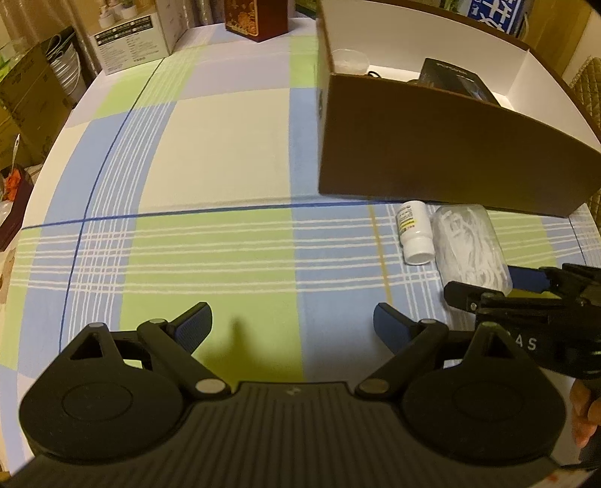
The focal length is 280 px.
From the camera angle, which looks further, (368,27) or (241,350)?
(368,27)

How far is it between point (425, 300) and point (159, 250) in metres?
0.22

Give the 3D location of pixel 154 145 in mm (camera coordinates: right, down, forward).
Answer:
(-156, -105, 276)

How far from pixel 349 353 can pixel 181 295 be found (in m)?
0.13

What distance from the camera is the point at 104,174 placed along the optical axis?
26.0 centimetres

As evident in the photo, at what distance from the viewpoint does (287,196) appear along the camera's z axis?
24.4 cm

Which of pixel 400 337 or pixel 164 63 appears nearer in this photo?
pixel 400 337

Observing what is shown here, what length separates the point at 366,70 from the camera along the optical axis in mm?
329

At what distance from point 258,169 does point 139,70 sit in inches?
12.97

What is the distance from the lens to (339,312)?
0.20 meters

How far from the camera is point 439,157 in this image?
0.18 meters

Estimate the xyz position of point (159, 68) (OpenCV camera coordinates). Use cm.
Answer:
(-21.8, -27.6, 35.5)

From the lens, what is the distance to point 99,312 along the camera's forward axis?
194 millimetres

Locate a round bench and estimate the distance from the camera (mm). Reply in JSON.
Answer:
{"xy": [225, 150], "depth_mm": 269}

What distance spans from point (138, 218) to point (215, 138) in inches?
4.53

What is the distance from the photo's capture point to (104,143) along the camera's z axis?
0.28 metres

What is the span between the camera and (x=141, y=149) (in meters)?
0.27

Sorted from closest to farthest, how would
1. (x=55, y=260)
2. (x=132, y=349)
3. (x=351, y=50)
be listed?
(x=132, y=349) → (x=55, y=260) → (x=351, y=50)
